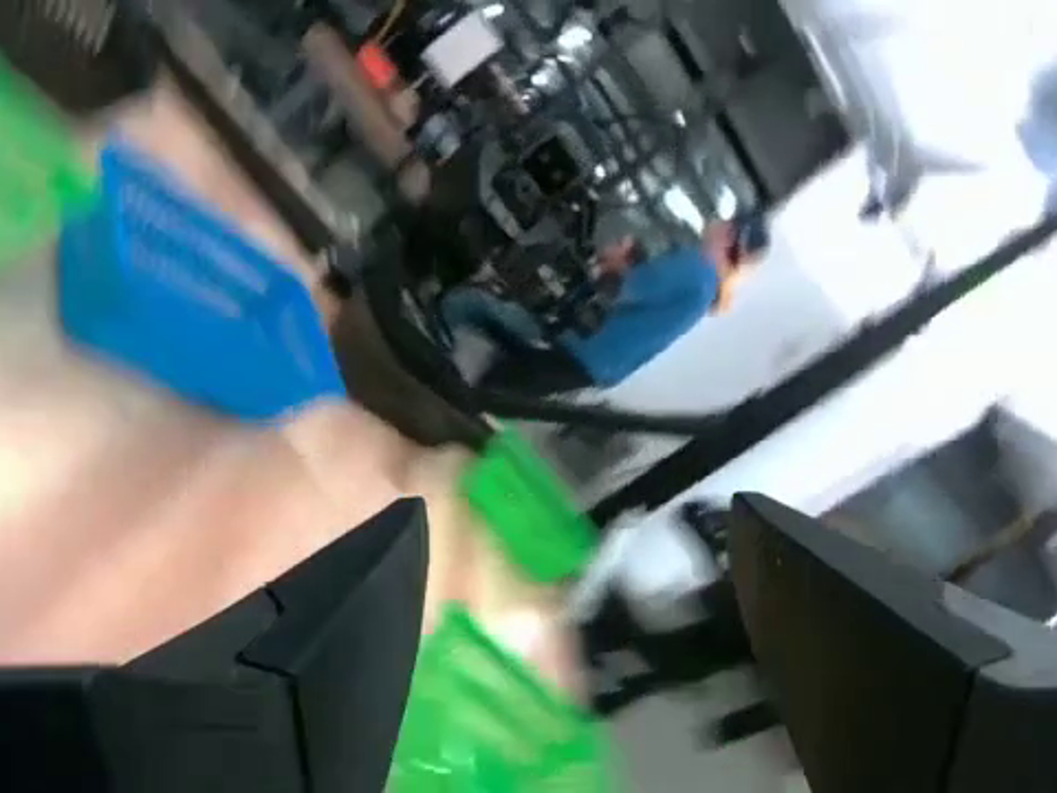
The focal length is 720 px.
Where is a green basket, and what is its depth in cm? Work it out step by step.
Position in the image: (545, 531)
Edge pixels: (485, 450), (573, 574)
Apparent size = √((573 − 485)² + (574 − 450)²) = 152 px
True size ≈ 15.3 cm
Distance = focal length × true size ÷ apparent size = 720 × 15.3 ÷ 152 = 72.5 cm
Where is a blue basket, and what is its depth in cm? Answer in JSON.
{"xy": [183, 305], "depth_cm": 34.0}
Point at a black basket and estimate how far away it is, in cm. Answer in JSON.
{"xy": [75, 42], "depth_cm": 42.4}
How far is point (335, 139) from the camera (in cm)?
303.5
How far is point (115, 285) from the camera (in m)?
0.32
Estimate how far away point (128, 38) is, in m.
0.50
